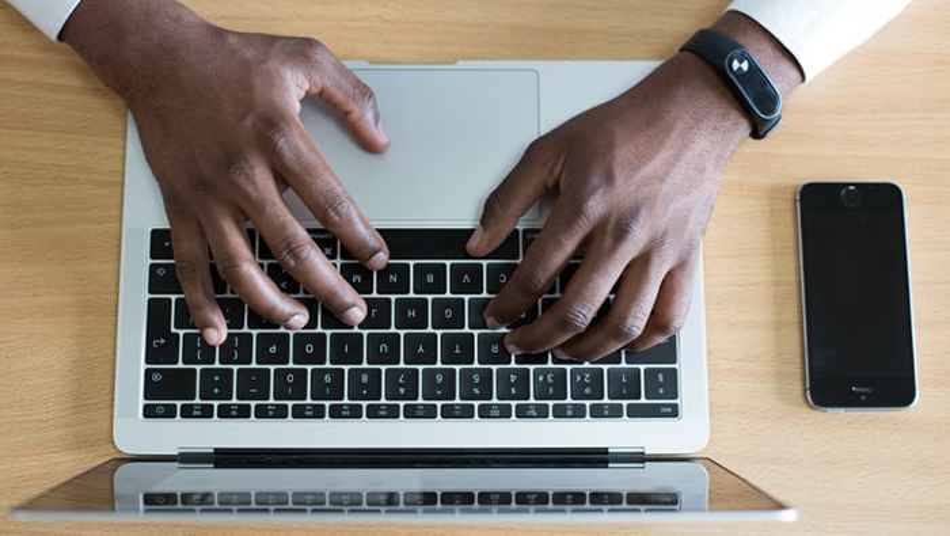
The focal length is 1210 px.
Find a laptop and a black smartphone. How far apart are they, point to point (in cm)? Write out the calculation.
Laptop: at (406, 354), depth ≈ 63.3 cm
Black smartphone: at (857, 296), depth ≈ 64.6 cm
Offset across the image ≈ 24.2 cm
Depth offset = 64.6 - 63.3 = 1.3 cm
Total distance = sqrt(offset across the image^2 + depth offset^2) = sqrt(24.2^2 + 1.3^2) = 24.2 cm
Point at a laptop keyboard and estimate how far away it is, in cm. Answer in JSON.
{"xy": [387, 348], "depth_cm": 63.3}
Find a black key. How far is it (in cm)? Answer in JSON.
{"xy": [440, 244], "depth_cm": 63.9}
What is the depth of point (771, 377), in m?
0.649
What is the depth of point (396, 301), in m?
0.636
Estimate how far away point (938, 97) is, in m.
0.666
